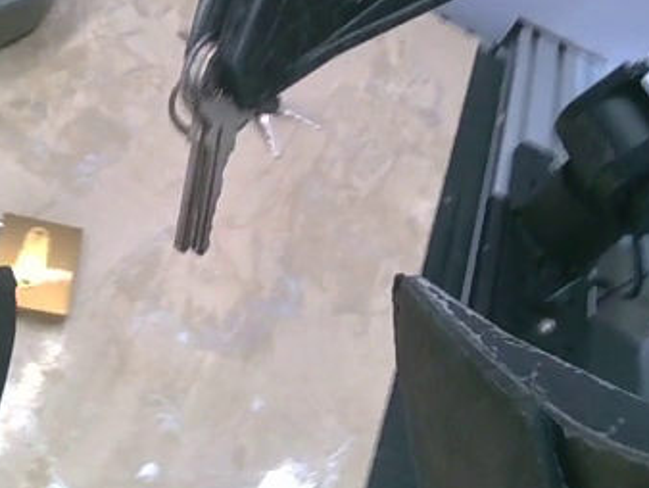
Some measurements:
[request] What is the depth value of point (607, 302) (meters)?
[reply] approximately 0.568 meters
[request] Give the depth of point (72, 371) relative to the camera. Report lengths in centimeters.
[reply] approximately 38.3 centimeters
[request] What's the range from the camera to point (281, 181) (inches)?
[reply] approximately 20.5 inches
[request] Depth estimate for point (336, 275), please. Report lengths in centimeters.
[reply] approximately 49.3 centimeters
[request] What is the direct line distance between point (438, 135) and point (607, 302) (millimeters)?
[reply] approximately 178 millimeters
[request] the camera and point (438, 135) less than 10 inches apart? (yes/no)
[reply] no
